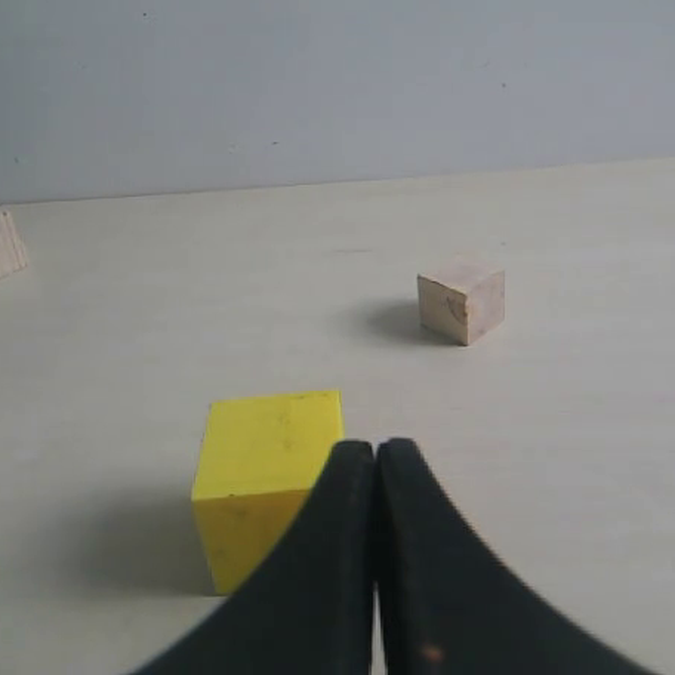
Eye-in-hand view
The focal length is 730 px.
Is my end effector aligned on the yellow cube inside 5 cm? Reply YES or NO. -> NO
In this picture, how far from the camera is the yellow cube? [cm] No need to be exact. Just the number. -> 31
